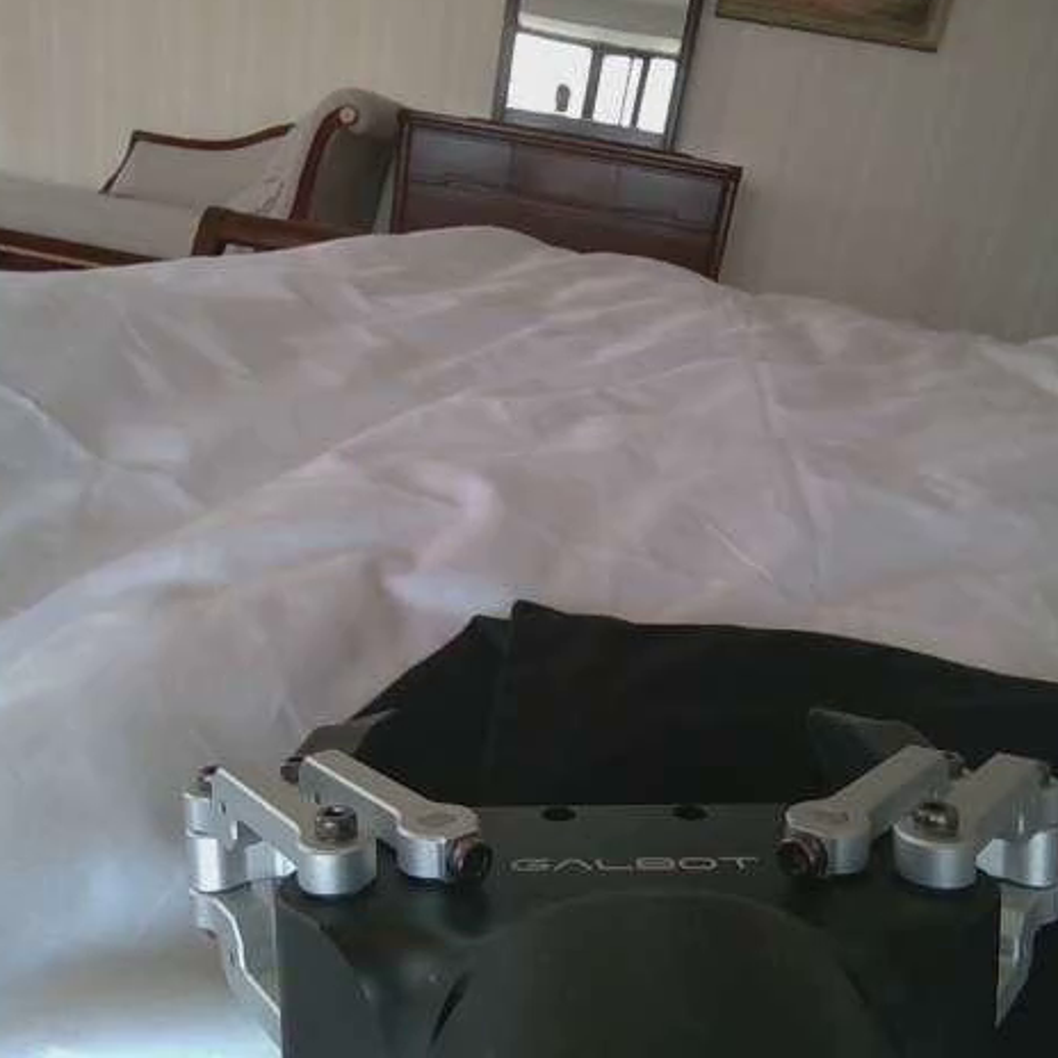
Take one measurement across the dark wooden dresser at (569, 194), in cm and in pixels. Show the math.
Physical size ~ 113.7 cm
Edge pixels: (397, 170), (731, 218)
Size in pixels = sqrt((731 - 397)**2 + (218 - 170)**2) = 337 px
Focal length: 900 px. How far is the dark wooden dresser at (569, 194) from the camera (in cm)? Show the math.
Depth = focal length * physical size / size in pixels = 900 * 113.7 / 337 = 303.6 cm
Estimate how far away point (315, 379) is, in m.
0.490
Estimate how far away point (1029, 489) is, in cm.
55.0
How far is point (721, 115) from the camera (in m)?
3.305
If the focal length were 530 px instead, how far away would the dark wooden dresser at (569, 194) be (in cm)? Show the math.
Depth = focal length * physical size / size in pixels = 530 * 113.7 / 337 = 178.8 cm
